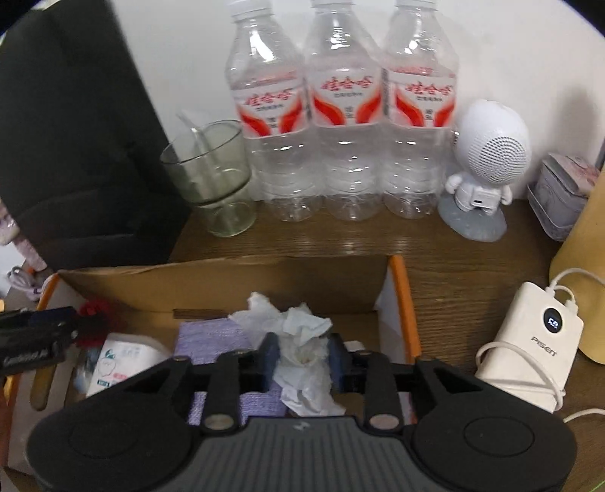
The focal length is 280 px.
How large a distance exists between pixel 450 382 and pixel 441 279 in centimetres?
17.7

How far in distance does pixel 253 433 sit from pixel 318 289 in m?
0.15

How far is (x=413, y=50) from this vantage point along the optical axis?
0.15m

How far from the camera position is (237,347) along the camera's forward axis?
208mm

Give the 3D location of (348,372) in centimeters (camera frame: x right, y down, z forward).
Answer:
(1.5, 3.4, 9.0)

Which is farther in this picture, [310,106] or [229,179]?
[229,179]

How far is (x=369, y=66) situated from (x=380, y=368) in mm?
205

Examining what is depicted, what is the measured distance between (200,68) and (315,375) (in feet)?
0.93

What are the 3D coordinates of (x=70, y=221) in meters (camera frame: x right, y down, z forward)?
(-0.263, -0.057, 0.233)

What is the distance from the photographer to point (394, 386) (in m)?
0.07

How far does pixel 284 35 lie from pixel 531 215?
332 millimetres

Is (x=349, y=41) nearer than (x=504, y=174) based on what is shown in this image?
Yes

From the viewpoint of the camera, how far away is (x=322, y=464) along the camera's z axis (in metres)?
0.04

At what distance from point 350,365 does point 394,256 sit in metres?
0.09

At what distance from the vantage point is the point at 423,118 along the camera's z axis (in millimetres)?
185

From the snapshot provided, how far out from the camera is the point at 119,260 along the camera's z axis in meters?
0.27

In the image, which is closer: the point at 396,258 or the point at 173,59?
the point at 396,258

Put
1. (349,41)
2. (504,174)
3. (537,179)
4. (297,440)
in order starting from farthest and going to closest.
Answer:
(537,179)
(504,174)
(349,41)
(297,440)

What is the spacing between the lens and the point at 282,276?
7.45 inches

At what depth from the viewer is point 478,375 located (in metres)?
0.15

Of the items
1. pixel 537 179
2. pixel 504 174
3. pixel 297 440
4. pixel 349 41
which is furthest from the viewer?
pixel 537 179

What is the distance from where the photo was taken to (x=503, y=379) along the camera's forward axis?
13.5 centimetres

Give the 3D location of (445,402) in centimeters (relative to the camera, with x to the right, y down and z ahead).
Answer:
(3.6, 3.3, 5.9)
